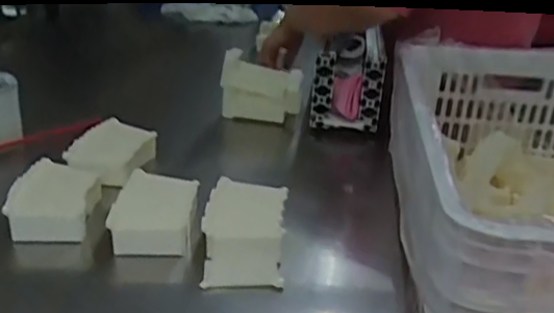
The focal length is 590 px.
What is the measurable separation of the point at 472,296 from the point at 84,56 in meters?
0.893

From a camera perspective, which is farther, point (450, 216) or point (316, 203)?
point (316, 203)

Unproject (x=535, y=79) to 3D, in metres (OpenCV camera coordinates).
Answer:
(0.369, -0.109, 0.839)

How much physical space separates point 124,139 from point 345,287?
30.08 inches

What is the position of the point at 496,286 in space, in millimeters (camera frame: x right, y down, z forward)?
(167, 99, 447)

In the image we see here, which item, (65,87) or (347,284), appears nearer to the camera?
(65,87)

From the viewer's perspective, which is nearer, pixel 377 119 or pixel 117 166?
pixel 117 166

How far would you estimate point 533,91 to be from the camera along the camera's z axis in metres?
0.838

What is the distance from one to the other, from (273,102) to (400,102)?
0.675 ft

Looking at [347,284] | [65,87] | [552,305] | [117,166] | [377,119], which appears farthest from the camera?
[347,284]

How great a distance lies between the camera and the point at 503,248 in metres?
0.430

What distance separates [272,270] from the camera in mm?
579

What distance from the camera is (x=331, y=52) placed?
929 mm

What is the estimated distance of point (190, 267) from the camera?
58.7 centimetres

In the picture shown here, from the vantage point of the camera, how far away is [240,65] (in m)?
0.925

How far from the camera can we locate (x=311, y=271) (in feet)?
4.333

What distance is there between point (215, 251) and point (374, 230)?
0.375m

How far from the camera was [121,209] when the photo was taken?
0.600m

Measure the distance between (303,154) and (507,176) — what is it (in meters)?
0.299

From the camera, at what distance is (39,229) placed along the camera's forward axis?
1.963 ft

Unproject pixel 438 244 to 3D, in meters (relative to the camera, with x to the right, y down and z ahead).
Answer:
(0.126, 0.069, 0.458)

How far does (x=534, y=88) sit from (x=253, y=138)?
42.1 centimetres

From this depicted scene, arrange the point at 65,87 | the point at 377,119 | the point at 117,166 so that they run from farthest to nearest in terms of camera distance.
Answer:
the point at 65,87 > the point at 377,119 > the point at 117,166
